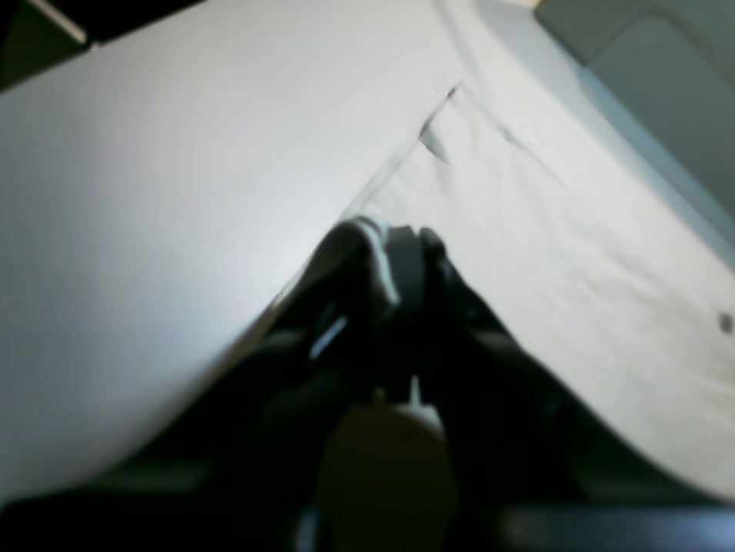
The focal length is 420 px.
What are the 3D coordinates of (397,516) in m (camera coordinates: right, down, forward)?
(0.017, 0.129, 0.221)

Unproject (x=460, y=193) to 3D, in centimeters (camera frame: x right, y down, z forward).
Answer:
(8.3, -7.3, 36.6)

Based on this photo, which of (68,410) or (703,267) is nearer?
(68,410)

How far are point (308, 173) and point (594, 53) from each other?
1.642 ft

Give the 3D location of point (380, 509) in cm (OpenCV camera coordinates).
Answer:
(0.8, 12.4, 22.0)

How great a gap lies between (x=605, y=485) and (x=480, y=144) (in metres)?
0.40

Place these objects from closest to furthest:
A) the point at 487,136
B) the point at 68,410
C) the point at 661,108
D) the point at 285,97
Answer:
the point at 68,410, the point at 285,97, the point at 487,136, the point at 661,108

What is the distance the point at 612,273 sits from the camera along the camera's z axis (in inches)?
16.31

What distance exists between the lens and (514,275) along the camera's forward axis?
35.3cm

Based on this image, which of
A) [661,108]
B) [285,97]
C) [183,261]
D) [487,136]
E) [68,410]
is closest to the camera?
[68,410]

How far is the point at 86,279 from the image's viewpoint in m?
0.22

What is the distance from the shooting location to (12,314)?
0.20m

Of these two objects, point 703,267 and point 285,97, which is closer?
point 285,97

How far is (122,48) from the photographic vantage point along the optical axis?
0.945ft

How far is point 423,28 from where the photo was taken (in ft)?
1.49

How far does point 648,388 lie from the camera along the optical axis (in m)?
0.37

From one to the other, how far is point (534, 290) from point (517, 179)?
123 millimetres

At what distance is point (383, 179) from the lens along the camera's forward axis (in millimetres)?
336

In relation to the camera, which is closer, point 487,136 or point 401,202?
point 401,202

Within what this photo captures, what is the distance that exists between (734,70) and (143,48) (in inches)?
25.58

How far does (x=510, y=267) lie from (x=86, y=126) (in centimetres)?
31.8

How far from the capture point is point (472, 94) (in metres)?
0.44

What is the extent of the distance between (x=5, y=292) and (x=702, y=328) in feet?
1.99
